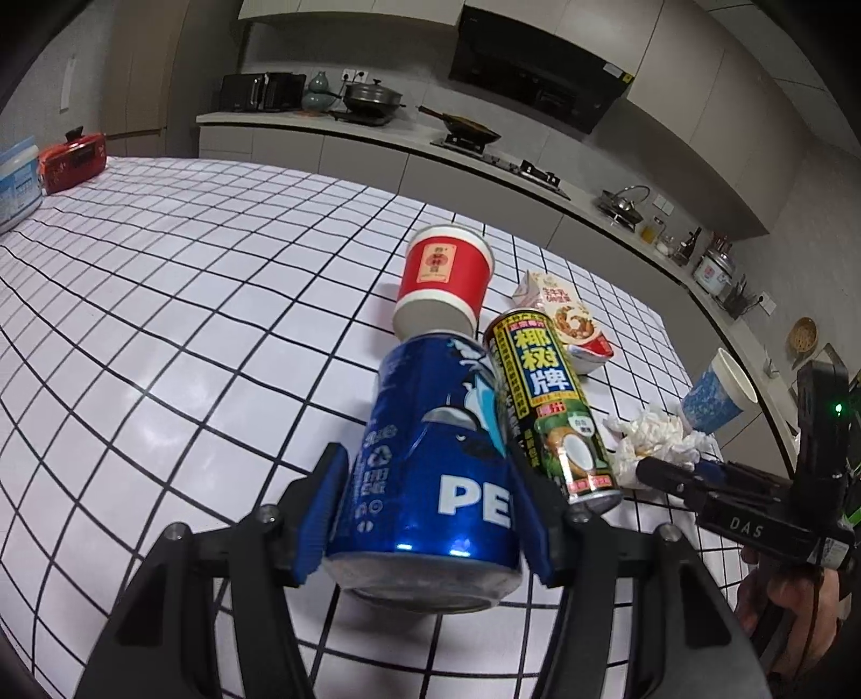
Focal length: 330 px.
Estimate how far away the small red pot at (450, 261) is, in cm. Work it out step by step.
True size ≈ 5.5 cm
Opposite edges: (402, 276), (484, 294)
Size in the image = √((484 − 402)² + (294 − 276)²) = 84 px
Depth = focal length × true size ÷ size in the image = 330 × 5.5 ÷ 84 = 21.6 cm
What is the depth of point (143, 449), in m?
0.12
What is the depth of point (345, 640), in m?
0.10
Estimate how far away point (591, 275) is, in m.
0.46
